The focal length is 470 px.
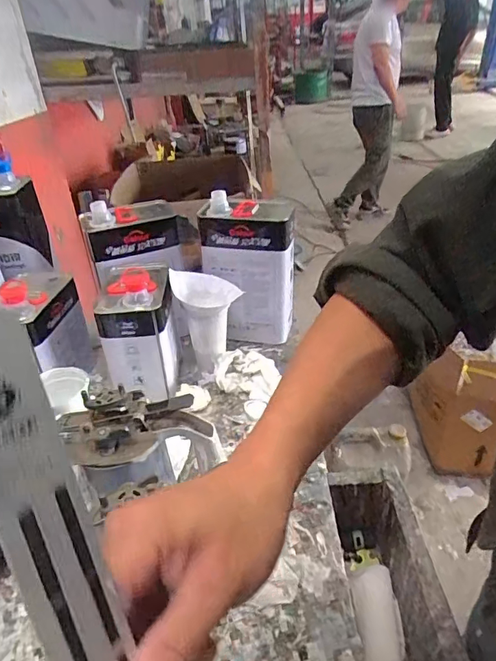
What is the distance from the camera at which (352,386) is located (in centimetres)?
31.6

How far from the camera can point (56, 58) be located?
103.0 centimetres

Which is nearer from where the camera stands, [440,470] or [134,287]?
[134,287]

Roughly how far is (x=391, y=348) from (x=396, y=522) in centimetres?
47.6

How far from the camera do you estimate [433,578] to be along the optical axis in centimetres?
59.4

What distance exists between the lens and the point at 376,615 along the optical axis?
68.6cm

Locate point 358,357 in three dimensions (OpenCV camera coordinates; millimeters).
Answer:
(76, 19, 320)

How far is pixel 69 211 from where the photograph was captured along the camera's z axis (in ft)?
4.06

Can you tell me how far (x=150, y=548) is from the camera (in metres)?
0.20

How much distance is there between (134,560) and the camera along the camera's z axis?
19.1 centimetres

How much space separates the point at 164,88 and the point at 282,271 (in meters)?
0.57

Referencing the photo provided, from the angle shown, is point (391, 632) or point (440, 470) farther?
point (440, 470)

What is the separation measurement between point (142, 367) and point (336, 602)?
17.27 inches

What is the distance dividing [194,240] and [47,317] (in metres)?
0.56

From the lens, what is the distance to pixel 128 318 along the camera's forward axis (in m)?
0.72

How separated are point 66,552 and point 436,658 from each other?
0.57 m

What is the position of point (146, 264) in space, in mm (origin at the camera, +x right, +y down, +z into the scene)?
(-185, -121, 854)

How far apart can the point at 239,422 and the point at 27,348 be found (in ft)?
1.14

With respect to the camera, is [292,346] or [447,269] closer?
[447,269]

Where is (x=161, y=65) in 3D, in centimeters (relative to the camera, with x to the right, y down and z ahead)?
(-19.0, -58.0, 102.4)

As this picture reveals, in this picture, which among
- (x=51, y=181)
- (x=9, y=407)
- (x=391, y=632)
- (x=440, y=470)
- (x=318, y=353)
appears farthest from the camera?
(x=440, y=470)

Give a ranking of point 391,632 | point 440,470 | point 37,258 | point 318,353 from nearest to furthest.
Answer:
point 318,353
point 391,632
point 37,258
point 440,470

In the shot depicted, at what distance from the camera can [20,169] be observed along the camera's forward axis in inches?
41.40
